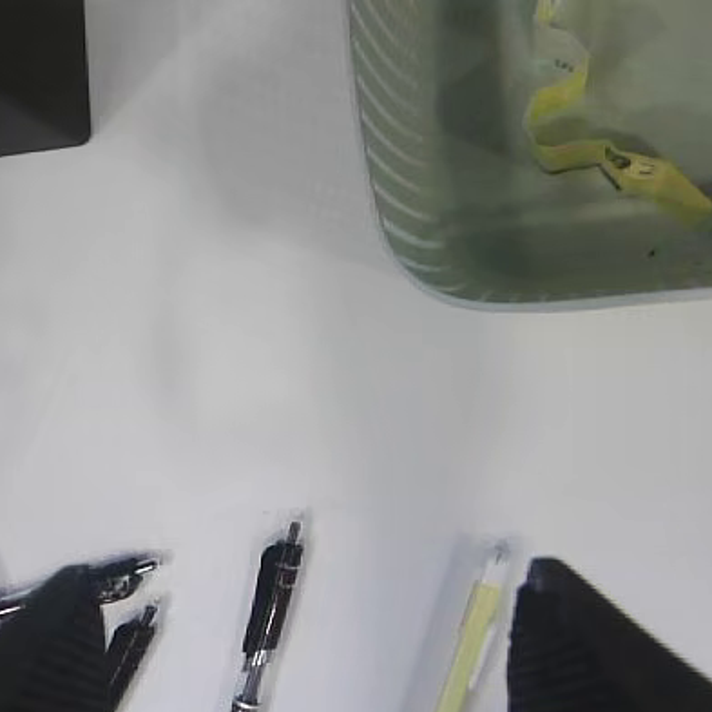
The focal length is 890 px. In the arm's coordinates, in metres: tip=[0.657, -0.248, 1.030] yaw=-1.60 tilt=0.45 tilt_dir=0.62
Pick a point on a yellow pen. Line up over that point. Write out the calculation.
Yellow pen: pixel (477, 633)
Spot straight below the gripper: (459, 420)
Gap right in the picture ≈ 0.009 m
Gap up in the picture ≈ -0.078 m
Picture right, in the arm's axes = (cos(yaw), sin(yaw)) = (cos(-1.60), sin(-1.60)) = (-0.029, -1.000)
Picture up, in the arm's axes = (-sin(yaw), cos(yaw)) = (1.000, -0.029)
Move = gap right · picture right + gap up · picture up = 0.009 · (-0.029, -1.000) + (-0.078) · (1.000, -0.029) = (-0.078, -0.007) m
Goal = tip + move = (0.657, -0.248) + (-0.078, -0.007) = (0.579, -0.255) m
Length of the move = √((-0.078)² + (-0.007)²) = 0.078 m
Lined up before the move (within 0.02 m)? 0.078 ≥ 0.02, so no
